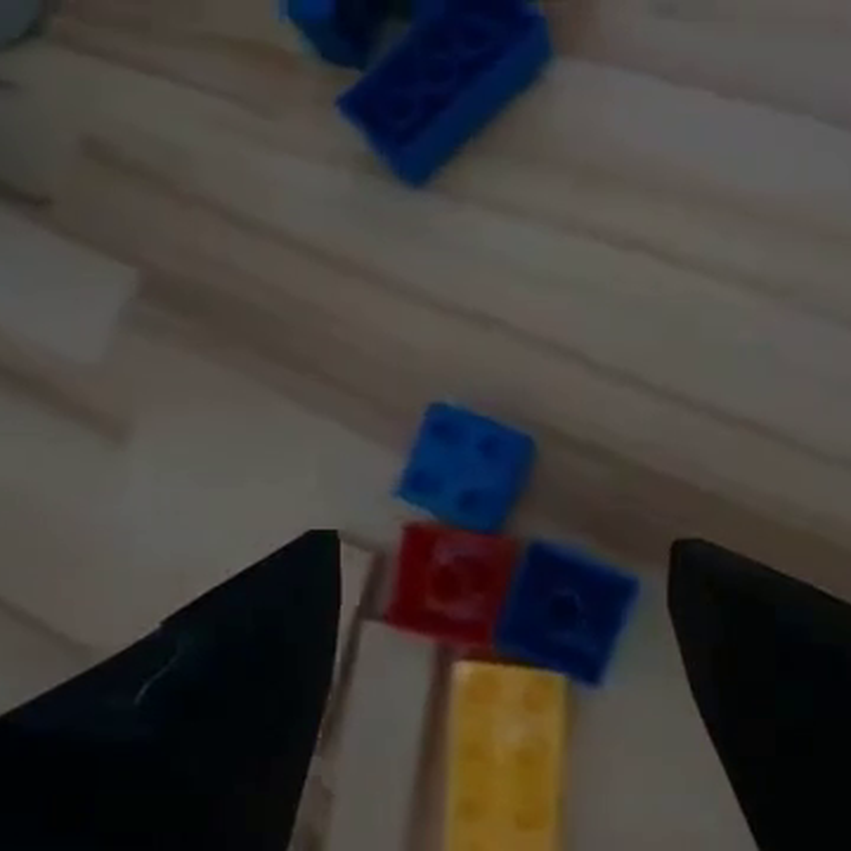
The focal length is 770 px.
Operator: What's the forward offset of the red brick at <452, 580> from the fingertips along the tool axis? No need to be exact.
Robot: Approximately 99 mm
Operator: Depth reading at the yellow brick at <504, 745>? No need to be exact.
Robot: Approximately 217 mm
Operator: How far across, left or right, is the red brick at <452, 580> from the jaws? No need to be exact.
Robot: 7 mm left
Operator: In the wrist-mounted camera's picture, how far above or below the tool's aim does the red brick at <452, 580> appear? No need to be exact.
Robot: 64 mm down
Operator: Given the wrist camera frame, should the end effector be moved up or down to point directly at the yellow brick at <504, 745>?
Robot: Down
